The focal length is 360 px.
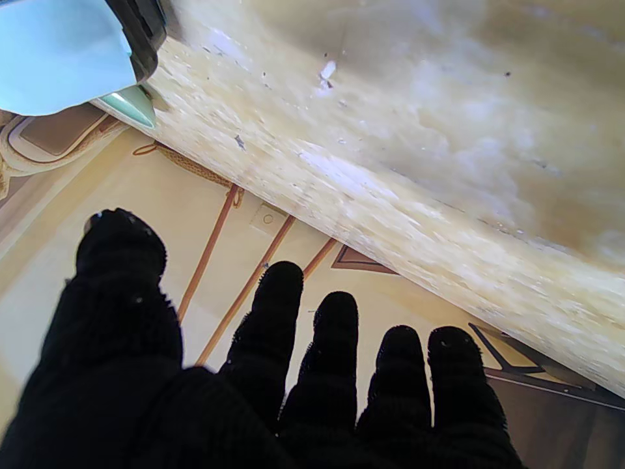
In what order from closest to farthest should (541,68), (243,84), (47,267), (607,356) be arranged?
(541,68) < (243,84) < (607,356) < (47,267)

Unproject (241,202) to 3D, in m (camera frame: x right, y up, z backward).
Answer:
(-0.110, 0.050, -0.546)

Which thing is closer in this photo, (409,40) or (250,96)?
(409,40)

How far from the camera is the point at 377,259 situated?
46.4 cm

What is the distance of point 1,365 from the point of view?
0.441 m

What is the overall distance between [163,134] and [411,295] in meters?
0.387

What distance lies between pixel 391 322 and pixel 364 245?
131 mm

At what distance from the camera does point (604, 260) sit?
0.474ft

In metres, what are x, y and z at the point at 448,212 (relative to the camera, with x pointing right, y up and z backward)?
(0.070, 0.011, -0.187)

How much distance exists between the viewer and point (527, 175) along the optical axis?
120 mm

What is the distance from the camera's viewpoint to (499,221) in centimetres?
16.3

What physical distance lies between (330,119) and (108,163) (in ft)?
1.717

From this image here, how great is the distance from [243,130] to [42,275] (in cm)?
42.8

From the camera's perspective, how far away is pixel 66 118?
575mm

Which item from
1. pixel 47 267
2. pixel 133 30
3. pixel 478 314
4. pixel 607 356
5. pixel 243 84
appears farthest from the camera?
pixel 47 267

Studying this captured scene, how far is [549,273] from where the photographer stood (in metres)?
0.190

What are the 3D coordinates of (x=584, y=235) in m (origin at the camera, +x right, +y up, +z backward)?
(0.102, 0.000, -0.136)

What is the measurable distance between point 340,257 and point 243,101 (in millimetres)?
333

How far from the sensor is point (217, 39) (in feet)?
0.480

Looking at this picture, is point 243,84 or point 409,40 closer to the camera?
point 409,40

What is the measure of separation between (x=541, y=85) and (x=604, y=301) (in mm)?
156

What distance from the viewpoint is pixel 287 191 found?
1.196ft
